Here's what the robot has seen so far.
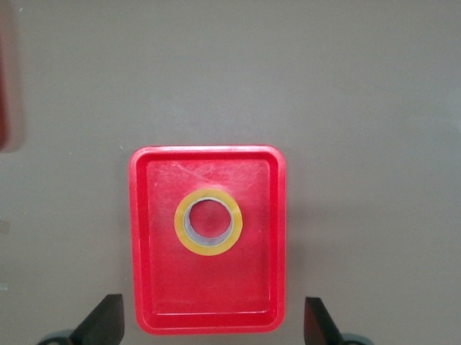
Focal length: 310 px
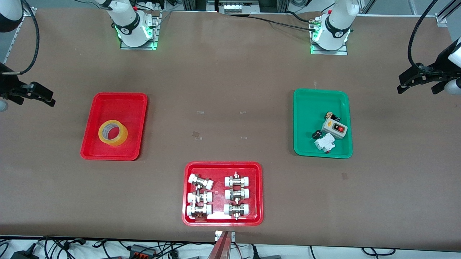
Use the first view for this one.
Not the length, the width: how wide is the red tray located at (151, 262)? 26.7 centimeters.
